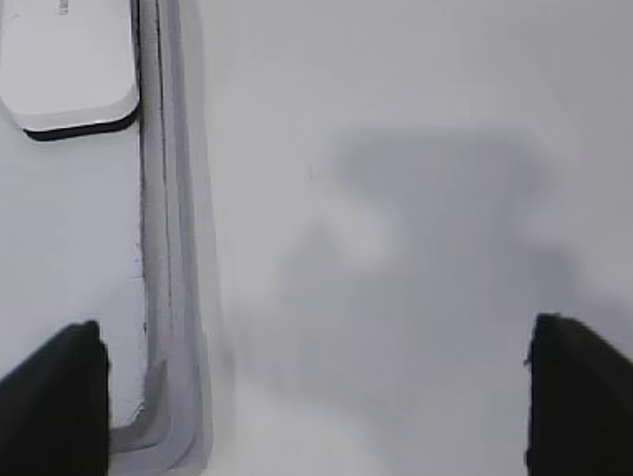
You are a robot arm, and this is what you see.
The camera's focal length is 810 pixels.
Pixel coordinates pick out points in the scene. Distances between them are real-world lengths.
| distance point column 343, row 193 to point column 469, row 15 | 14.3 cm |
| distance to point column 469, row 15 minus distance to point column 343, row 193 | 6.8 cm |
| distance camera to point column 268, row 290 | 35.1 cm |
| distance from camera to point column 321, row 300 | 34.8 cm |
| point column 47, row 75 observed depth | 37.3 cm |
| range point column 268, row 290 to point column 62, row 228 | 9.6 cm |
| estimated 3D distance, point column 321, row 300 to point column 22, row 188 | 14.8 cm |
| point column 22, row 188 z-depth | 37.5 cm |
